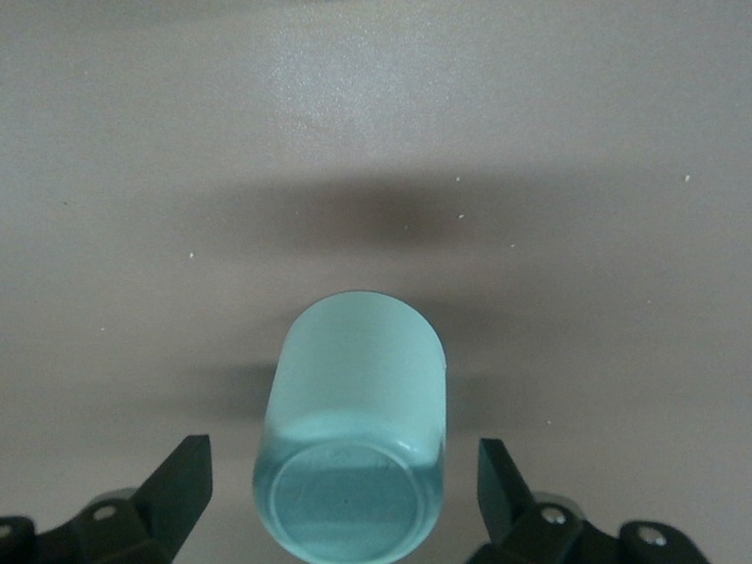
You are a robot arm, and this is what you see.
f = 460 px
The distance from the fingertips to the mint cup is 4.4 cm.
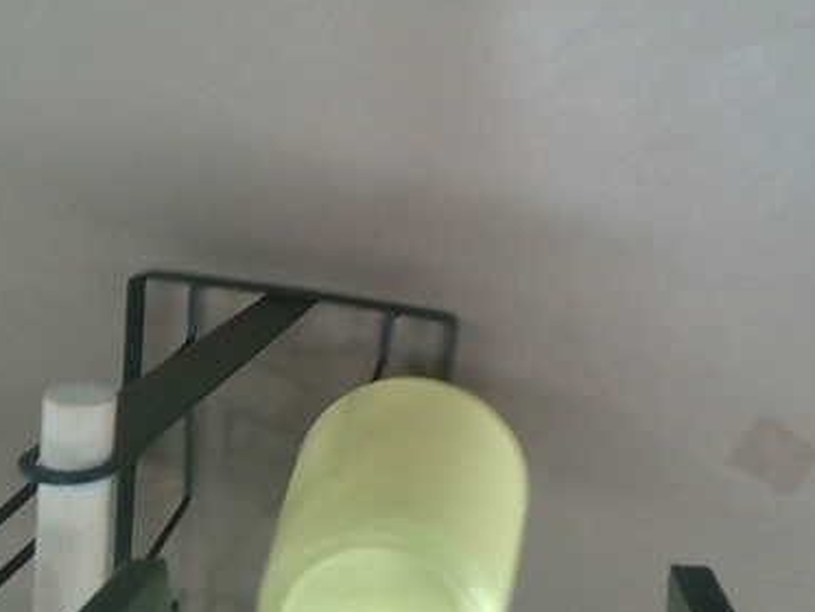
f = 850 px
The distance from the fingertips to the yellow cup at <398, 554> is 2.3 cm.
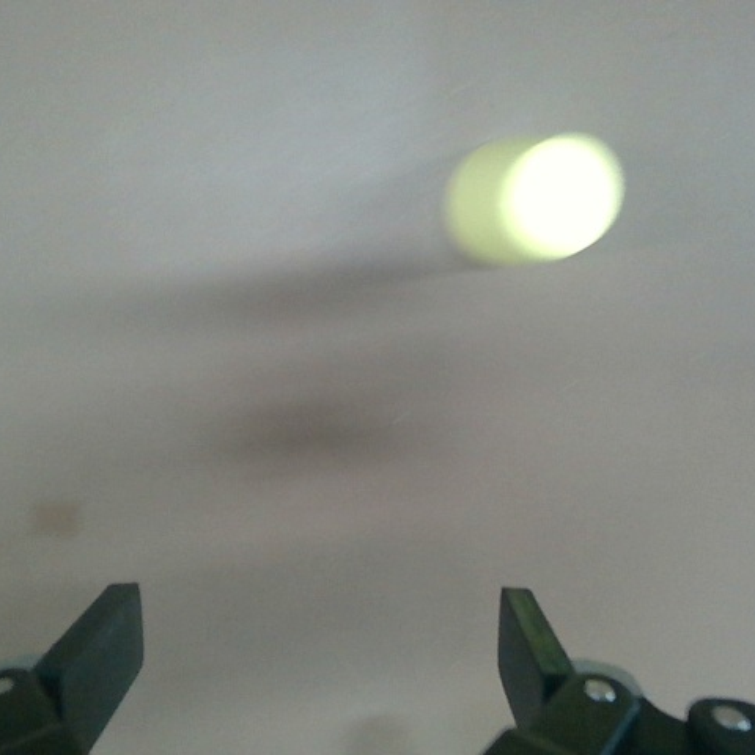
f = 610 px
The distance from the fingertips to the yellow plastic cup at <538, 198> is 21.4 cm.
